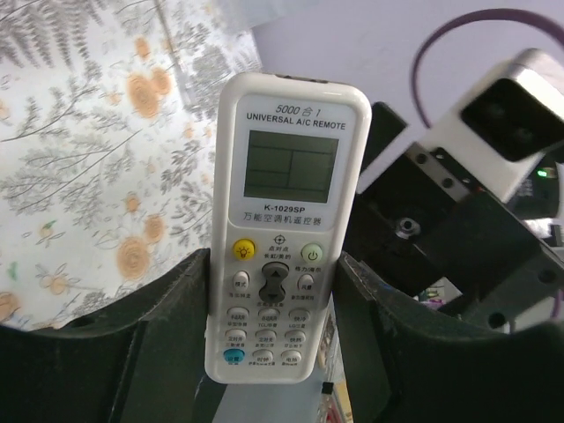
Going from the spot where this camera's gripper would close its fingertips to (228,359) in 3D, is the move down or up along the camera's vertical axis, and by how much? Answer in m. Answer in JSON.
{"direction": "down", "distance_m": 0.042}

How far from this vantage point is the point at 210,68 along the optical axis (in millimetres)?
500

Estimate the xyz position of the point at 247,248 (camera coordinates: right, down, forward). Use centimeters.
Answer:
(-1.0, 1.2, 12.3)

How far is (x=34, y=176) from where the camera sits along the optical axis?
25.3 centimetres

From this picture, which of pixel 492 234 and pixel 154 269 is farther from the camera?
pixel 154 269

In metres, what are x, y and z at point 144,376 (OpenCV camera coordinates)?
(-0.028, 0.034, 0.073)

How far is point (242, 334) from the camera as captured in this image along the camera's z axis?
0.456 ft

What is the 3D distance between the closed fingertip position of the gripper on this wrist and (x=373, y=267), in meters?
0.10

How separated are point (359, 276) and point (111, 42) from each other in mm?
346

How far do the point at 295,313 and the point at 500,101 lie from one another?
0.14 meters

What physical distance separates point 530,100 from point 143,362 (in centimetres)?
18.6

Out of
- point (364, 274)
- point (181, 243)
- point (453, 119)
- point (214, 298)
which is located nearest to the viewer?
point (364, 274)

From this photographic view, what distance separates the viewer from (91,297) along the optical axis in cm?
28.5

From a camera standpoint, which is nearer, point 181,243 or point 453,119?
point 453,119

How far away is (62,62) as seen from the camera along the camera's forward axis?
282 millimetres

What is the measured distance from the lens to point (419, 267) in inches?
8.24

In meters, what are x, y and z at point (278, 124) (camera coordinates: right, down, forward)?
(0.001, -0.028, 0.108)

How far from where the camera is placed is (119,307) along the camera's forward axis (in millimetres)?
83

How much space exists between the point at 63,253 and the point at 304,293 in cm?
22.0

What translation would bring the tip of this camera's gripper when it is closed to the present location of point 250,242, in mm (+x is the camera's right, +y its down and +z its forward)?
(-7, -8, -26)

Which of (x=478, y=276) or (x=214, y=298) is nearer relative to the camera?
(x=214, y=298)

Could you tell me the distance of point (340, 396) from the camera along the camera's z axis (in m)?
0.89

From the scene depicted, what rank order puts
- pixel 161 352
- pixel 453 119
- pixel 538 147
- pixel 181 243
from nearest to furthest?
pixel 161 352 → pixel 538 147 → pixel 453 119 → pixel 181 243

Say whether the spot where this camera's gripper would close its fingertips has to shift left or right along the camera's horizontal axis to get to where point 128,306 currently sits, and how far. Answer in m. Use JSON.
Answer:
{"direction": "left", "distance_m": 0.034}

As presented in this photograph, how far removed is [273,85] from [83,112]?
10.16 inches

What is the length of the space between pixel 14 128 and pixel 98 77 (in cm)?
9.8

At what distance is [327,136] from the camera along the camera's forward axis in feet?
0.36
